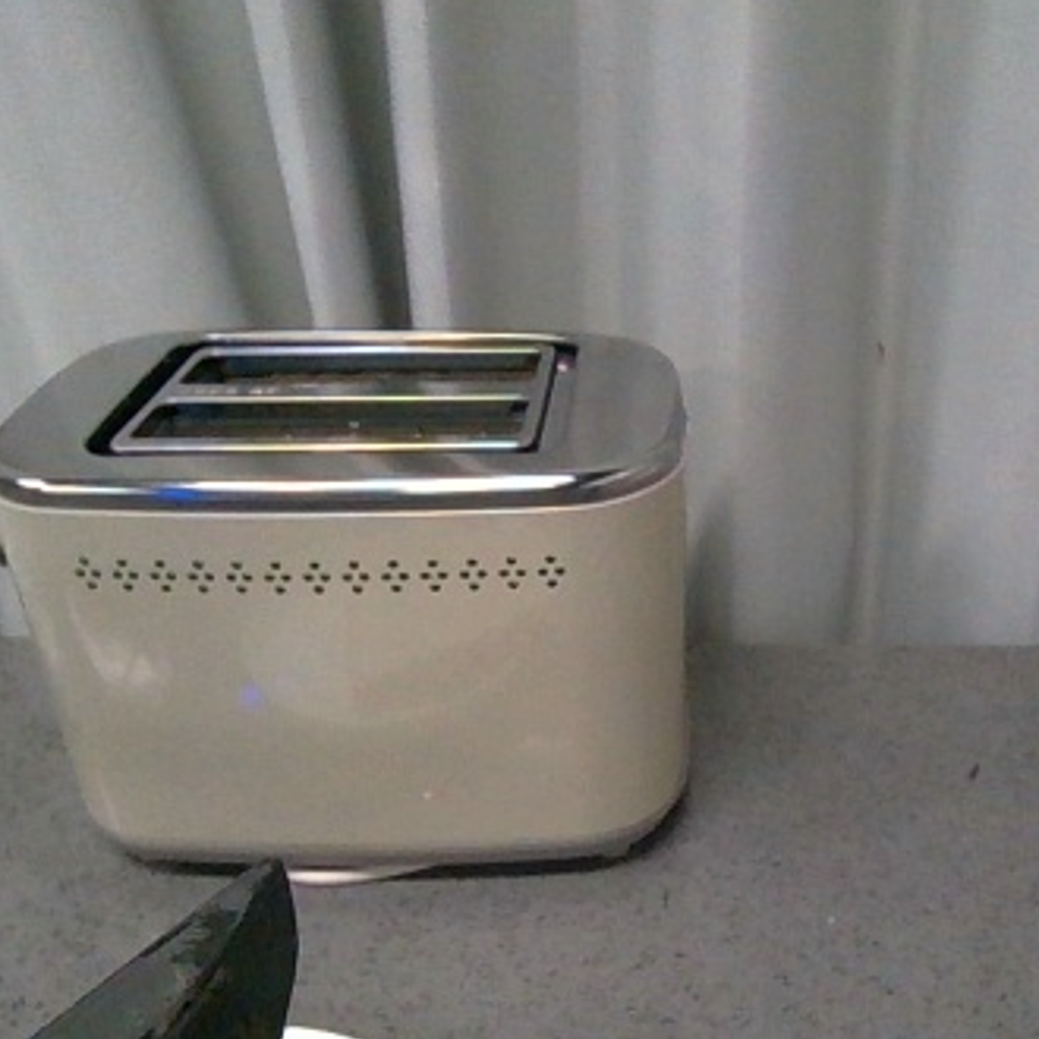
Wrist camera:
If the robot shifts sideways to the camera's left, does it go away from or toward the toaster? toward
If this photo were flipped top-to-bottom, on which side would the toaster appear, right or left? left
